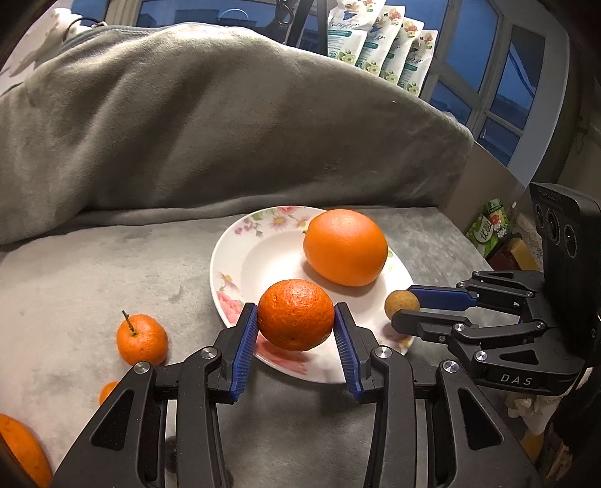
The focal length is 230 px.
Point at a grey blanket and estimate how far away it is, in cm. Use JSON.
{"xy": [184, 121], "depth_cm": 17.3}
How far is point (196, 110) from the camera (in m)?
0.171
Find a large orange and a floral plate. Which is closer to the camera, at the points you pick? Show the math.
Large orange: at (345, 246), depth ≈ 17.3 cm
Floral plate: at (259, 251), depth ≈ 20.3 cm
Compare the depths: 17.3 < 20.3
Closer to the camera: large orange
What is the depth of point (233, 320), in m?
0.135
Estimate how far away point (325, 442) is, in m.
0.108
